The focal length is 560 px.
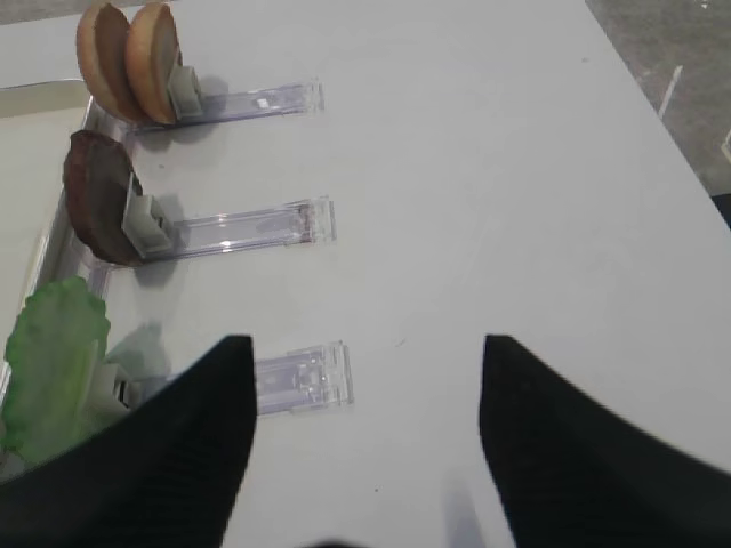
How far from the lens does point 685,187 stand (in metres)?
0.411

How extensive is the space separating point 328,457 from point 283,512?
0.119 feet

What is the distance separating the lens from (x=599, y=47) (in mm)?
516

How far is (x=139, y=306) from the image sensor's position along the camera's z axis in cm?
38.8

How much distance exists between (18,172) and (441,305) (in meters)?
0.379

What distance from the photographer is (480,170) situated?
0.436m

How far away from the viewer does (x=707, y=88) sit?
1.267 m

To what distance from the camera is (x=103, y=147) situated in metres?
0.365

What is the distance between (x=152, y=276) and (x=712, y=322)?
0.372 meters

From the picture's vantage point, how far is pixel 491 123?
0.467 metres

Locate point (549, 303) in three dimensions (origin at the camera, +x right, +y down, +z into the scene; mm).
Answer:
(118, 31, 364)

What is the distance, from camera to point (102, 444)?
0.076 meters

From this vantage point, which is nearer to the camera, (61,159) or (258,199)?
(258,199)

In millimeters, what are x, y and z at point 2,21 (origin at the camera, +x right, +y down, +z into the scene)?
(-451, -290, 689)

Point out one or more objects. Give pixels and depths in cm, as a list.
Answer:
- lettuce leaf [51,355]: 27.9 cm
- meat patty [97,194]: 34.9 cm

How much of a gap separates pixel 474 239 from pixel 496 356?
0.297 meters

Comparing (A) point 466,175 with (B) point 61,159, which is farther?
(B) point 61,159

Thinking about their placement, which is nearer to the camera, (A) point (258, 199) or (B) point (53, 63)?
(A) point (258, 199)
